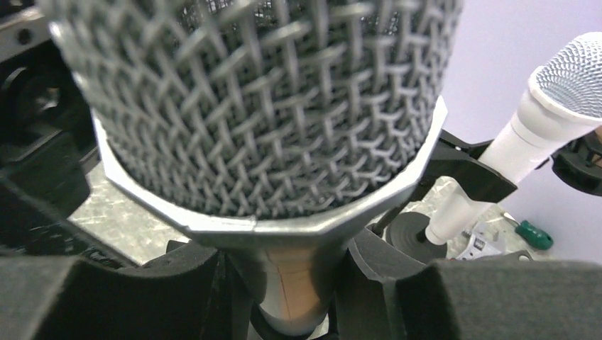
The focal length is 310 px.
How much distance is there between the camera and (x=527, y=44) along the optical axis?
48.8 cm

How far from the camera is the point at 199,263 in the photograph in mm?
74

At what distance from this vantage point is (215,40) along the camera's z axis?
40 millimetres

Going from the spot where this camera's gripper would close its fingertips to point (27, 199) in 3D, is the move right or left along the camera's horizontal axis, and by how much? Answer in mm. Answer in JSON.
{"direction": "left", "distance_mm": 84}

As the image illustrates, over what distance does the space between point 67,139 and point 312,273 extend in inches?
4.98

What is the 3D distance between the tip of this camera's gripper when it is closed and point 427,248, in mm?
447

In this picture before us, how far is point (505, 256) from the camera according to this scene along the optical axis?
553mm

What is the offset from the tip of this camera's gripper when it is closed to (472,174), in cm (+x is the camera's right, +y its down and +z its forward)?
(13.8, -1.4, 9.4)

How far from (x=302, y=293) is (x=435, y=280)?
6.3 centimetres

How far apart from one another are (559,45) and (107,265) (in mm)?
609

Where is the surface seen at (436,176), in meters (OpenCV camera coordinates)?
(0.109, 0.007, 0.258)

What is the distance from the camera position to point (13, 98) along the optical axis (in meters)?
0.12

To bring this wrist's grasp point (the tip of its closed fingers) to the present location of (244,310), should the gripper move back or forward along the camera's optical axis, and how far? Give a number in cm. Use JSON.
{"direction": "back", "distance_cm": 4.1}

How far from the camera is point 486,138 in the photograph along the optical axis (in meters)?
0.60

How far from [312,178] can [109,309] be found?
0.115 feet

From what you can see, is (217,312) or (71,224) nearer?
(217,312)

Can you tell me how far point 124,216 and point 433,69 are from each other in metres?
0.54

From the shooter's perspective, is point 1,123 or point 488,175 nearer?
point 1,123

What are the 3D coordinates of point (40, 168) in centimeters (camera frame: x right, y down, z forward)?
(-11.0, 0.0, 12.6)

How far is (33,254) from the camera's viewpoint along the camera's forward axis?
9.8 centimetres

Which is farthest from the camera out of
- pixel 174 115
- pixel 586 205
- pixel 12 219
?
pixel 586 205

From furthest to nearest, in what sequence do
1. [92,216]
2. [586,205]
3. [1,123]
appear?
[586,205], [92,216], [1,123]

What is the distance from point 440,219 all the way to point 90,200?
51.2 centimetres

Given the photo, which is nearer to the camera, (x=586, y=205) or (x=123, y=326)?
(x=123, y=326)

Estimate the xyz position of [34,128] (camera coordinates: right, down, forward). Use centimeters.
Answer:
(-11.4, -1.7, 12.8)

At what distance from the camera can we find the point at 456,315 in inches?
1.18

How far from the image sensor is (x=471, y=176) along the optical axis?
245 millimetres
